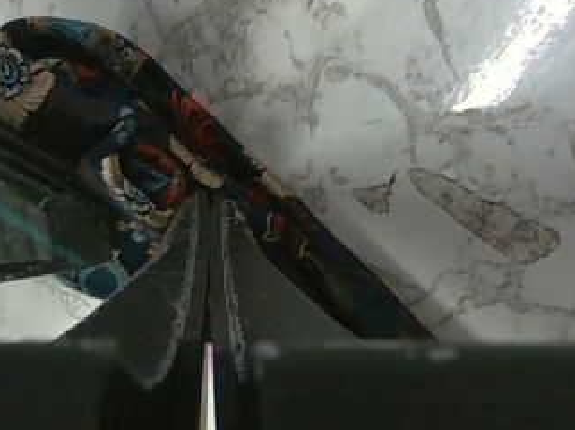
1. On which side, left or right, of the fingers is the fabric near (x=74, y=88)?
left
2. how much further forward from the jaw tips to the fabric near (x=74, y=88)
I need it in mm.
20 millimetres
